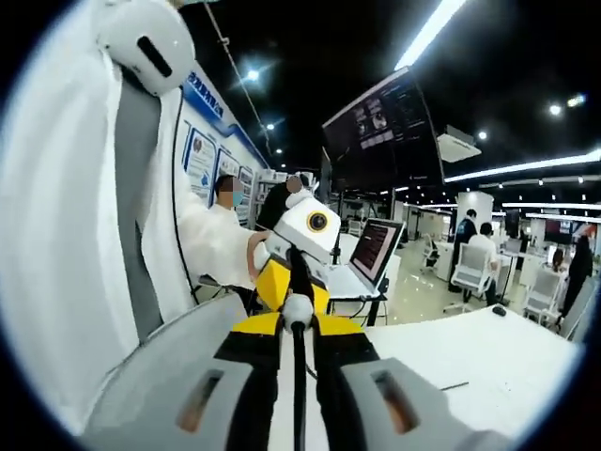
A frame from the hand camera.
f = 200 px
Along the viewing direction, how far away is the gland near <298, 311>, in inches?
approximately 4.7 inches
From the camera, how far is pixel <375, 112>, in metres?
approximately 0.542 metres
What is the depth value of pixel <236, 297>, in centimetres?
approximately 34.6 centimetres
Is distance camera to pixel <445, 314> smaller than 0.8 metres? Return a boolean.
false
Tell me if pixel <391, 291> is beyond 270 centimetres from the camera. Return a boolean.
false
